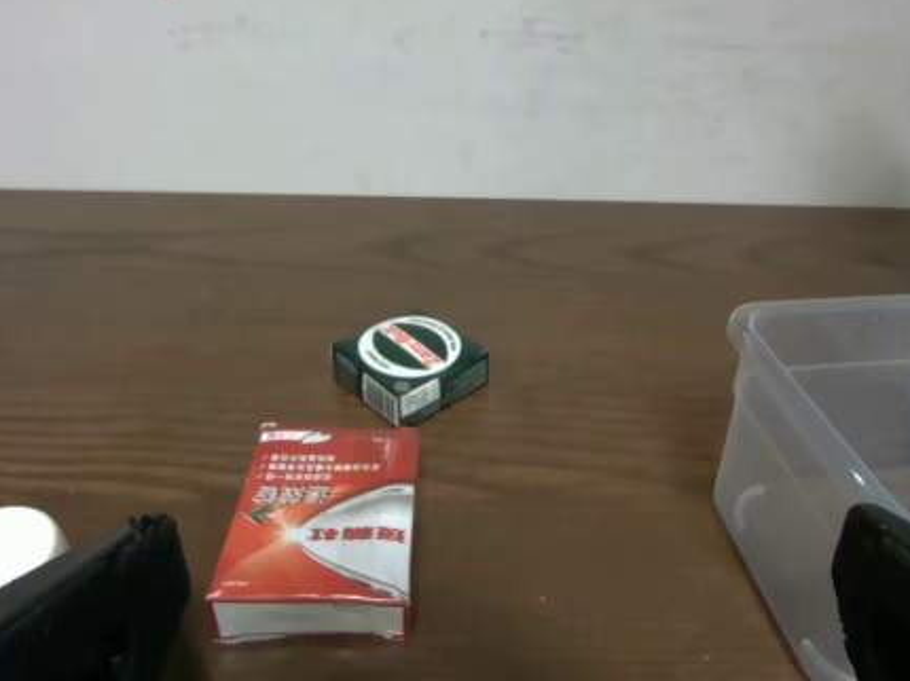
(1) Versus the white round cap seen at <7, 540>, is the container seen at <872, 373> further right or further left in the image?
Solution: right
(2) In camera depth, does carrying the white round cap seen at <7, 540> to the container seen at <872, 373> take it farther from the lens or closer to the lens?
Solution: farther
(3) As pictured, is the red box seen at <312, 567> to the left or the right of the gripper fingers?
Solution: left
(4) Does going left move the gripper away from the dark green Zam-Buk box seen at <411, 364>? (yes/no)
Solution: no
